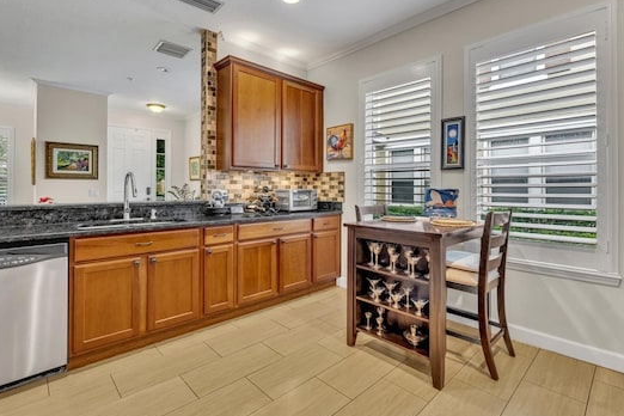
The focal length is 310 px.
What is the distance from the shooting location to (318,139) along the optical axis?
154 inches

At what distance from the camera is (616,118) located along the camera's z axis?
191 centimetres

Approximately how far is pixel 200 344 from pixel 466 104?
2936 mm

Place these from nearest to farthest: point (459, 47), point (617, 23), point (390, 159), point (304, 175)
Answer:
point (617, 23)
point (459, 47)
point (390, 159)
point (304, 175)

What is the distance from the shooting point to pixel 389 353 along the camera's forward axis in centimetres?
228

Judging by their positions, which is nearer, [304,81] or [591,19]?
[591,19]

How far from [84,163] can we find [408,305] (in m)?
3.45

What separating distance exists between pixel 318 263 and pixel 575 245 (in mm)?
2271

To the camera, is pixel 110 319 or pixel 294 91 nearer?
pixel 110 319

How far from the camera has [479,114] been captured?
99.1 inches

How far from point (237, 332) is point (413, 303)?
145cm

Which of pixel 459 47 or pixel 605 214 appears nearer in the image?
pixel 605 214

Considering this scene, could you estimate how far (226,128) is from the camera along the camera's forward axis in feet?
10.3

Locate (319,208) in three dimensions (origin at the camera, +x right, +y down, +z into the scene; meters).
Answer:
(0.11, 0.00, 4.01)

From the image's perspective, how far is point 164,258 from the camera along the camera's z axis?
238cm

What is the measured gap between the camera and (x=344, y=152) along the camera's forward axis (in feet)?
12.0

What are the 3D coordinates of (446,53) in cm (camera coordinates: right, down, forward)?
(124, -143, 272)

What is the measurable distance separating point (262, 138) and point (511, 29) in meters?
2.45

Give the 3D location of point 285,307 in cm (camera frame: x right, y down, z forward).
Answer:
(-27, 99, 315)

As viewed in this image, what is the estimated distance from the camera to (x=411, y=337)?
206 centimetres

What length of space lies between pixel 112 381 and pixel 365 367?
1587mm

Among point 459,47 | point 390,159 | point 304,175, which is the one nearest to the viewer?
point 459,47

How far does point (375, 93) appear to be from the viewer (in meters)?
3.34
